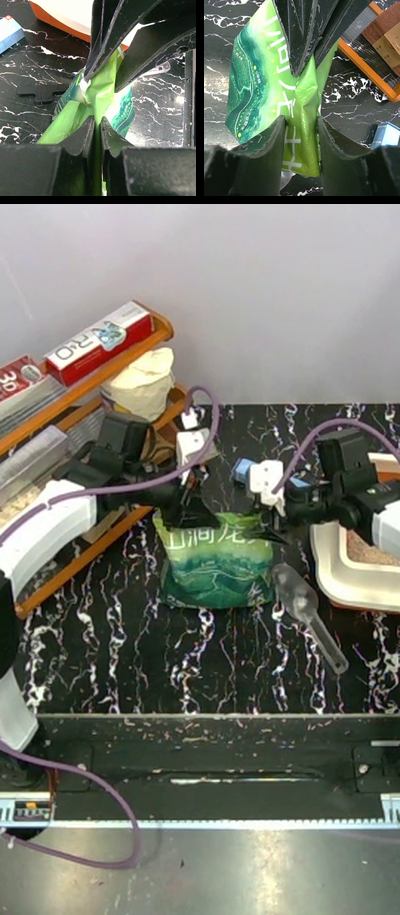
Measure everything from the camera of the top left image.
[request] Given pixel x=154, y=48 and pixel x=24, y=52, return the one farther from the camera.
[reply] I think pixel x=24, y=52.
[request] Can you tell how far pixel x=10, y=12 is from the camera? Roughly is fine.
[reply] Somewhere near 354 millimeters.
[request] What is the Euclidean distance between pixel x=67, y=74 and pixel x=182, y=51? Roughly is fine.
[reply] About 259 millimeters, straight-line.
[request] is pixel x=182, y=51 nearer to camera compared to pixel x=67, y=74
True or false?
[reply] True.
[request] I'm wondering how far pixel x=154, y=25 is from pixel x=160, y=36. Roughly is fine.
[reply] Straight line: 21 millimeters.
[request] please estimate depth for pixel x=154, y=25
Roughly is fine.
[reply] Roughly 144 millimeters.
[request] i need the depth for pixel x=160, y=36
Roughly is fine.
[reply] 131 millimeters from the camera.
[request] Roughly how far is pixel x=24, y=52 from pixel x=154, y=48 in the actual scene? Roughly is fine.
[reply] 294 millimeters or so.
